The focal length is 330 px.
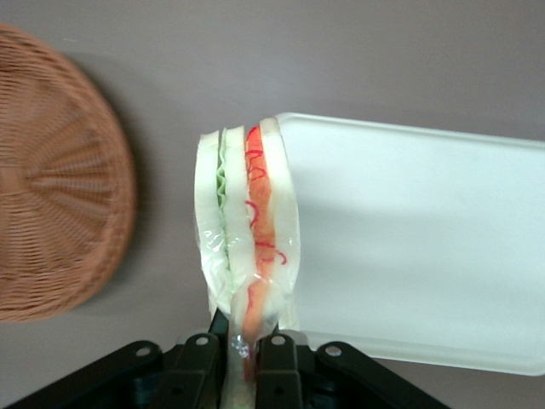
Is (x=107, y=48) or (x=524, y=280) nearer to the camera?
(x=107, y=48)

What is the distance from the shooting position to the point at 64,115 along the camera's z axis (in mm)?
340

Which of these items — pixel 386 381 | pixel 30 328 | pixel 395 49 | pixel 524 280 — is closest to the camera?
pixel 386 381

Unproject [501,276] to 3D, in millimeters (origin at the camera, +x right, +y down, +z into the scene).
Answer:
(258, 77, 373)

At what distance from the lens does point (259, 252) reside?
0.142 meters

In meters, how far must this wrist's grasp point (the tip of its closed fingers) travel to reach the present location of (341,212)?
0.224

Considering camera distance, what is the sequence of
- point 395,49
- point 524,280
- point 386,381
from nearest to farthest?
point 386,381
point 395,49
point 524,280

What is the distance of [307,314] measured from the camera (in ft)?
1.276

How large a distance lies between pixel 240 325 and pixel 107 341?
14.16 inches

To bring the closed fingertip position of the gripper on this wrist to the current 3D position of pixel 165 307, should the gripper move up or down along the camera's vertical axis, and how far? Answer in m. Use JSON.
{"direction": "down", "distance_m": 0.065}

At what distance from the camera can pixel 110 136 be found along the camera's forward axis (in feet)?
0.989

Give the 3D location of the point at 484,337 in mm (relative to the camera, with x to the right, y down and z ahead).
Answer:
(248, 152, 388)

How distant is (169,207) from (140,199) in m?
0.033

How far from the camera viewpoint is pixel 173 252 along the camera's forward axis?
1.245 feet

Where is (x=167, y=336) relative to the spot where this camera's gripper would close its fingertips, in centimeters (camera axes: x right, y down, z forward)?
(-11.9, 10.3, 23.7)

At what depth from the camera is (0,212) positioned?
36.4 centimetres

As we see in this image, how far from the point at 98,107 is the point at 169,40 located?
0.341 ft

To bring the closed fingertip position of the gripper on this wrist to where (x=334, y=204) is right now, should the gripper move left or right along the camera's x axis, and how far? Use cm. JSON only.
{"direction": "right", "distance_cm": 7.7}

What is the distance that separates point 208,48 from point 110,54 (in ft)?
0.335

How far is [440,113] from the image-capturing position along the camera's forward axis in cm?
34.2

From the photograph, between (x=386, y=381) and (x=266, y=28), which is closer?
(x=386, y=381)

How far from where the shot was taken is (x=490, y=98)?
1.108 feet

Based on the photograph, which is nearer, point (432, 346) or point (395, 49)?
point (395, 49)

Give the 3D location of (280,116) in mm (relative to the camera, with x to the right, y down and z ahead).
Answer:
(6, -97, 347)

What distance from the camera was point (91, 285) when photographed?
0.332 m

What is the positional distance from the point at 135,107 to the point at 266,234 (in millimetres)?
277

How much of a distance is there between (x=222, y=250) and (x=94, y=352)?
36.9 cm
